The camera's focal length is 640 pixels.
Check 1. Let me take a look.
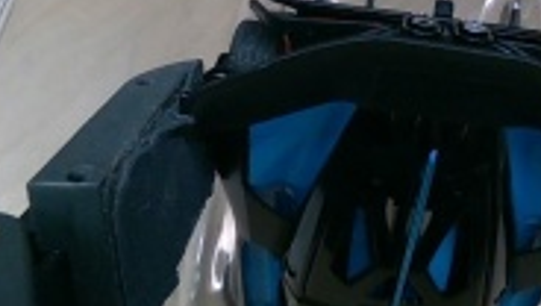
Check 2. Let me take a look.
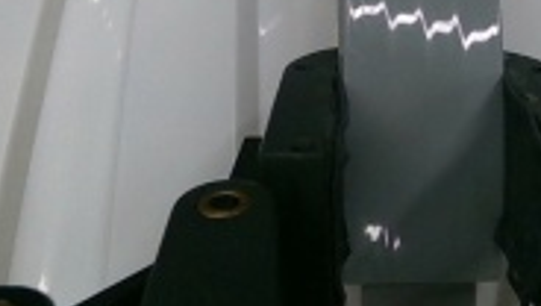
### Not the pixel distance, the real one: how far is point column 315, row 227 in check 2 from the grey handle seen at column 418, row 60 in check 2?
Straight-line distance, point column 315, row 227 in check 2 to the grey handle seen at column 418, row 60 in check 2: 0.033 metres.

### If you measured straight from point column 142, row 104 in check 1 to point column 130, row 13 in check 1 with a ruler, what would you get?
Between point column 142, row 104 in check 1 and point column 130, row 13 in check 1, the distance is 0.199 metres.

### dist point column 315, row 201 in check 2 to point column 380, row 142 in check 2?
Point column 315, row 201 in check 2 and point column 380, row 142 in check 2 sit about 0.023 metres from each other.

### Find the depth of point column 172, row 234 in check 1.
The distance from the camera to point column 172, row 234 in check 1 is 0.083 metres.

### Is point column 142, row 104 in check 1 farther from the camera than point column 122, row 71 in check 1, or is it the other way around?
Of point column 142, row 104 in check 1 and point column 122, row 71 in check 1, the one with the larger depth is point column 122, row 71 in check 1.

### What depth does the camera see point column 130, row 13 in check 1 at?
Point column 130, row 13 in check 1 appears at a camera distance of 0.271 metres.

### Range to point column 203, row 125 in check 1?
From the look of it, point column 203, row 125 in check 1 is 0.085 metres from the camera.

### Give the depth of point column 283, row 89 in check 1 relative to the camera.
From where the picture was taken, point column 283, row 89 in check 1 is about 0.079 metres away.

